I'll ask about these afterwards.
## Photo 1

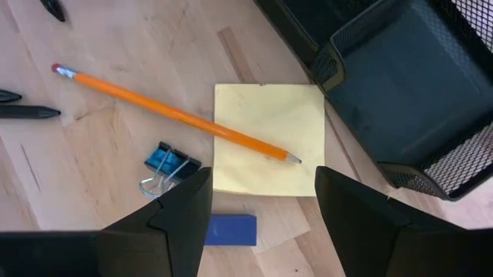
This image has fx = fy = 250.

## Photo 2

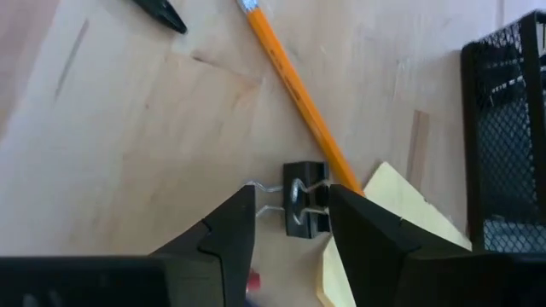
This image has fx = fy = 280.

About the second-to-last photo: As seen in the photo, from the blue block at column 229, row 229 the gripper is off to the right.
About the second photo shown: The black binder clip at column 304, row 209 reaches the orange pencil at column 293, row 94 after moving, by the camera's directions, 0.004m left, 0.053m up and 0.016m forward.
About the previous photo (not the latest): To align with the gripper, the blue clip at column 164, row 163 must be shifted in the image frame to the right.
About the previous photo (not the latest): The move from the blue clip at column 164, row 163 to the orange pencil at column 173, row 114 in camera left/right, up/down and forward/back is 0.005m right, 0.033m up and 0.005m forward.
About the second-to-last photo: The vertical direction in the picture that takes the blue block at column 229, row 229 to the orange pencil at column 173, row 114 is up.
